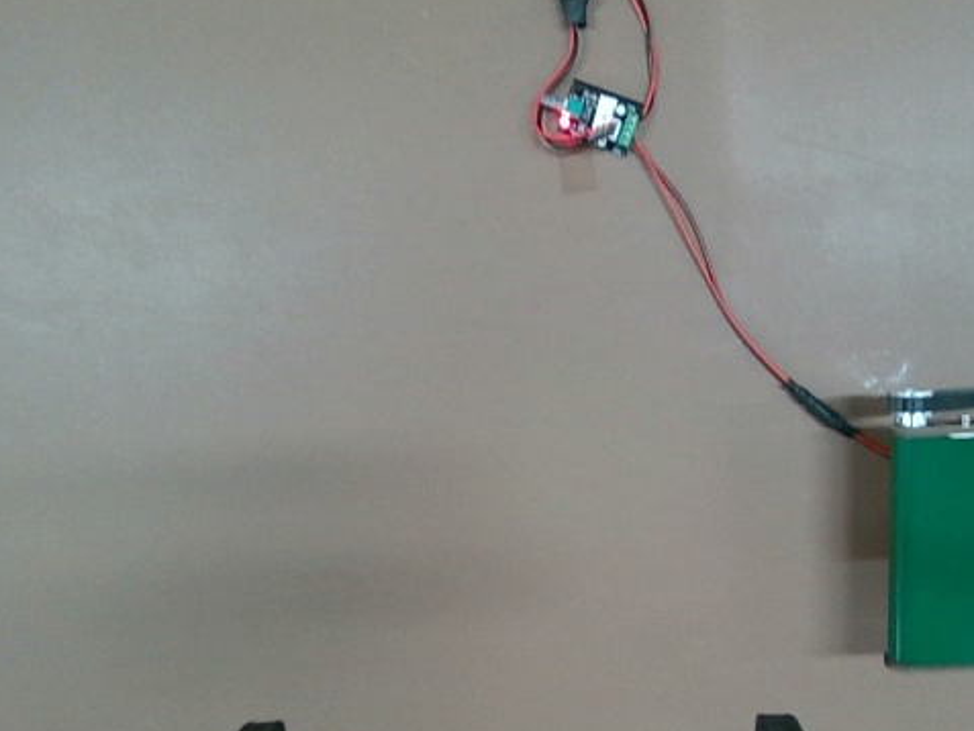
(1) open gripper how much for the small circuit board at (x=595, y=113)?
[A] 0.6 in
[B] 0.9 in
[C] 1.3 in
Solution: C
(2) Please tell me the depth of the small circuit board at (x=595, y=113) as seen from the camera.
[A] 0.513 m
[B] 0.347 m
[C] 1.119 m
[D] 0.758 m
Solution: A
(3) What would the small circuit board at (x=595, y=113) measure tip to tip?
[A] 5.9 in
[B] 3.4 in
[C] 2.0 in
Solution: C
